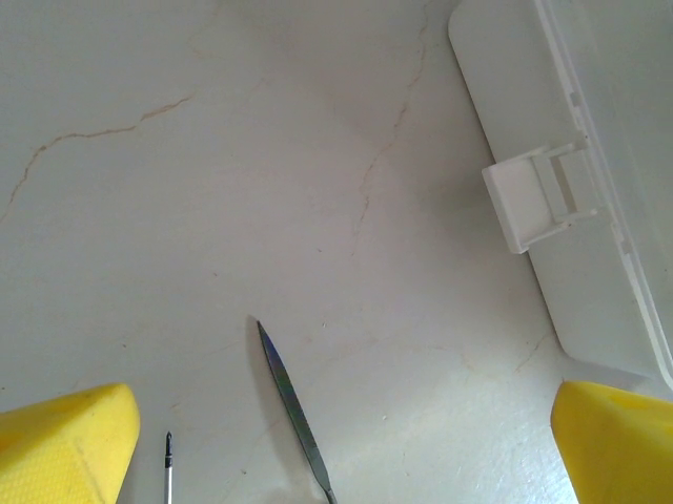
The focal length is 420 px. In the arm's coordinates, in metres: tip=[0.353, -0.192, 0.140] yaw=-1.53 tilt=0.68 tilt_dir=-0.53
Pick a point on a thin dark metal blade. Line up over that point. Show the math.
Thin dark metal blade: pixel (286, 391)
Spot straight below the gripper: (246, 349)
Error right in the image ~ 0.020 m
Error up in the image ~ -0.022 m
Image right, in the arm's axes = (cos(yaw), sin(yaw)) = (cos(-1.53), sin(-1.53)) = (0.041, -0.999)
Image up, in the arm's axes = (-sin(yaw), cos(yaw)) = (0.999, 0.041)
Move = error right * image right + error up * image up = 0.020 * (0.041, -0.999) + (-0.022) * (0.999, 0.041) = (-0.021, -0.021) m
Target = tip + move = (0.353, -0.192) + (-0.021, -0.021) = (0.332, -0.213) m
Distance to move = sqrt((-0.021)**2 + (-0.021)**2) = 0.030 m
Already lined up (within 0.02 m)? 0.030 >= 0.02, so no
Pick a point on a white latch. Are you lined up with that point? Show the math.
White latch: pixel (541, 189)
Spot straight below the gripper: (246, 349)
Error right in the image ~ 0.150 m
Error up in the image ~ 0.082 m
Image right, in the arm's axes = (cos(yaw), sin(yaw)) = (cos(-1.53), sin(-1.53)) = (0.041, -0.999)
Image up, in the arm's axes = (-sin(yaw), cos(yaw)) = (0.999, 0.041)
Move = error right * image right + error up * image up = 0.150 * (0.041, -0.999) + 0.082 * (0.999, 0.041) = (0.088, -0.146) m
Target = tip + move = (0.353, -0.192) + (0.088, -0.146) = (0.441, -0.338) m
Distance to move = sqrt(0.088**2 + (-0.146)**2) = 0.170 m
Lined up (within 0.02 m)? 0.170 >= 0.02, so no
